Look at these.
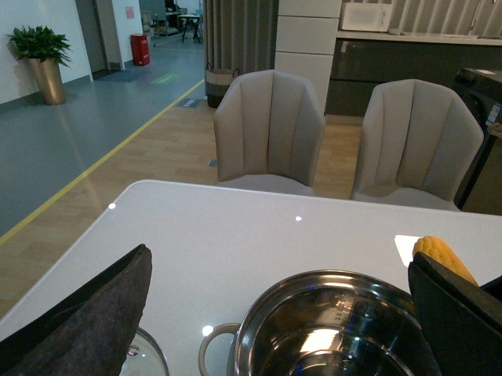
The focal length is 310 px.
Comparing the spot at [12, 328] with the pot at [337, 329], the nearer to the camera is the pot at [337, 329].
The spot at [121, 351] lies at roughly 83 mm from the camera.
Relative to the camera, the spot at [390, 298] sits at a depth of 358 mm.
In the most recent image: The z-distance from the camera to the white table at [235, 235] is 677 mm.
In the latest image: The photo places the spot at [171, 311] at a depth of 503 mm.
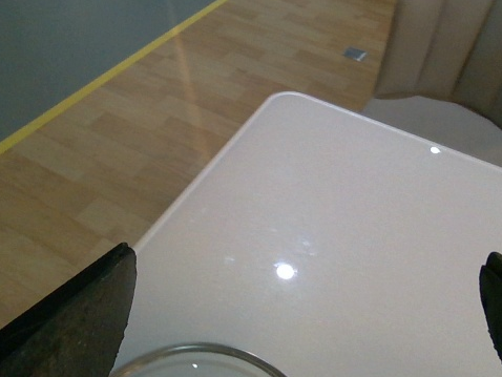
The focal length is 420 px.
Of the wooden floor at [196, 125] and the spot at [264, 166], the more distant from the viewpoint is the wooden floor at [196, 125].
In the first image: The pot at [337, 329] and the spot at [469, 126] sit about 1120 mm from each other.
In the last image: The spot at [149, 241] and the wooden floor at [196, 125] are 1372 mm apart.
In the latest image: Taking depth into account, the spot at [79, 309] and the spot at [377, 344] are 405 mm apart.
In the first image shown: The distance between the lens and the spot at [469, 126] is 1154 mm.
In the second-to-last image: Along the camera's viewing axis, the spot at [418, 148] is 1280 mm out.
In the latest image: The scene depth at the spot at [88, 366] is 82 mm.
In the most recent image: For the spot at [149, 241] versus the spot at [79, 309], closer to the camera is the spot at [79, 309].
